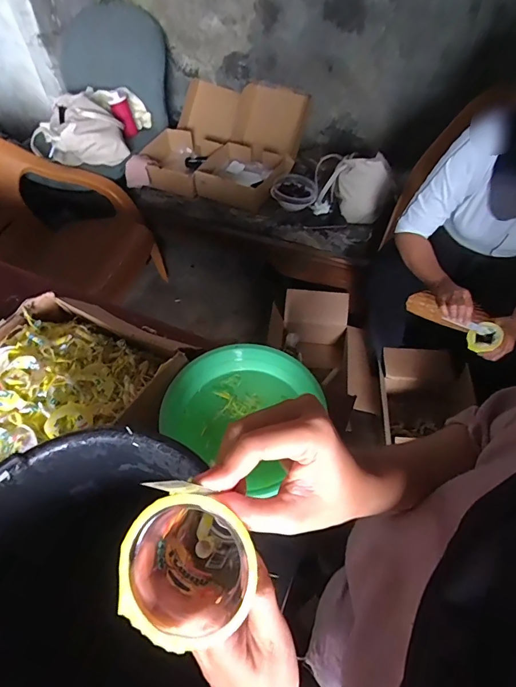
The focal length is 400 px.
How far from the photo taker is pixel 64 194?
59.52 inches

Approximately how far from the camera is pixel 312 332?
4.854ft

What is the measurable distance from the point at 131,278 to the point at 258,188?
1.987ft

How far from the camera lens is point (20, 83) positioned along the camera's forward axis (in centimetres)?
193.1

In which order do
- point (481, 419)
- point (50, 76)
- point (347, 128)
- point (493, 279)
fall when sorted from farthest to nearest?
point (50, 76) → point (347, 128) → point (493, 279) → point (481, 419)

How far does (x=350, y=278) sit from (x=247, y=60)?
0.929m

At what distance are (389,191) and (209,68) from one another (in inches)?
37.63

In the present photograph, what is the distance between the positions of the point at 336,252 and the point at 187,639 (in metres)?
1.318

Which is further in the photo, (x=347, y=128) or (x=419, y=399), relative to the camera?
(x=347, y=128)

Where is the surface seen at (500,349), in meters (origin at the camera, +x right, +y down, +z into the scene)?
(0.562, 0.014, 0.922)

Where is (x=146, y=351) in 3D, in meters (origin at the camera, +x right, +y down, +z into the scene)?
(-0.183, 0.014, 0.651)

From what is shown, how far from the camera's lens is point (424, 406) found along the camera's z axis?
4.397 feet

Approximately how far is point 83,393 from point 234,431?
0.422 m

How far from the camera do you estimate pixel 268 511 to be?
214 millimetres

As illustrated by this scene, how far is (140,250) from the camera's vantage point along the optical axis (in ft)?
4.949

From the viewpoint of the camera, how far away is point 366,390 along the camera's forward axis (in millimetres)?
1274

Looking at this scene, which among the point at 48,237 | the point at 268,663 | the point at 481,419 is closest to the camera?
the point at 268,663

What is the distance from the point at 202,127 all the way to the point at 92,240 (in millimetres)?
699

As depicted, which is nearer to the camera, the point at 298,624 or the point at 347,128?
the point at 298,624

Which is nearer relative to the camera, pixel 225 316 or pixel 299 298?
pixel 299 298

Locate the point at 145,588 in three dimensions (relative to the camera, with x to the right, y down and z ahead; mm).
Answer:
(-61, 132, 215)

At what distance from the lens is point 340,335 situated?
4.824 ft

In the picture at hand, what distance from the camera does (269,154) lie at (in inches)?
60.45
